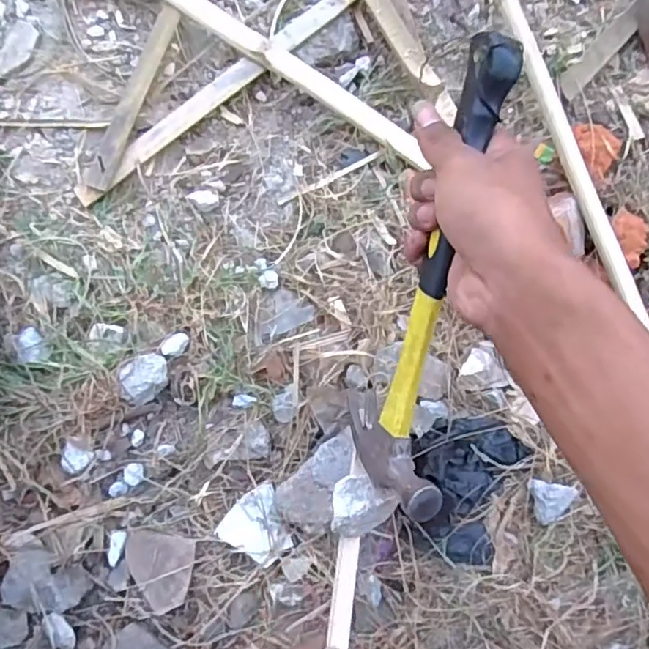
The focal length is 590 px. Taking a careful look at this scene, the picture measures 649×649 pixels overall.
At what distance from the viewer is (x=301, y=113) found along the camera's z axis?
1.681ft

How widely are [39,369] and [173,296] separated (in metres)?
0.114

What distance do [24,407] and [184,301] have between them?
14.2 cm

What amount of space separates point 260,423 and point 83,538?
0.152 metres

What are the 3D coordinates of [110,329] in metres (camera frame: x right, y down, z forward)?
(-0.162, 0.004, 0.447)

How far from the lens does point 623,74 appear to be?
50.2 centimetres

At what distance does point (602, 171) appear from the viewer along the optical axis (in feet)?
1.514

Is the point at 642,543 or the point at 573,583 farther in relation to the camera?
the point at 573,583

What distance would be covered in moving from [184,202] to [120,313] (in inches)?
4.12

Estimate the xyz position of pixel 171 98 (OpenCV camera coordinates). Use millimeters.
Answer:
(-129, -190, 497)

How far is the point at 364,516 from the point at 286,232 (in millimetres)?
234

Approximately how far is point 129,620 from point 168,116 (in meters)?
0.389

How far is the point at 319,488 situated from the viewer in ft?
1.380

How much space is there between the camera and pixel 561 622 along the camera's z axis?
0.404 m

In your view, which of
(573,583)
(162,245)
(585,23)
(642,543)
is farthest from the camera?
(585,23)

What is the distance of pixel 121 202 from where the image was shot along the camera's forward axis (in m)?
0.481

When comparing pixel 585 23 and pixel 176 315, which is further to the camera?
pixel 585 23

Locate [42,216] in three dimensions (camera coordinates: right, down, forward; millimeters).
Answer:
(-226, -86, 472)

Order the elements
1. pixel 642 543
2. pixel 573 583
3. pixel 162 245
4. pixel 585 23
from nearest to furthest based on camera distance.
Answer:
1. pixel 642 543
2. pixel 573 583
3. pixel 162 245
4. pixel 585 23

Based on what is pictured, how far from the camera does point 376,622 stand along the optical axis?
418 mm

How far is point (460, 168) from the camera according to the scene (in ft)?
0.932

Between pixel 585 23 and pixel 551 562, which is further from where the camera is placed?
pixel 585 23

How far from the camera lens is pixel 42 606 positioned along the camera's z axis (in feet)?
1.354
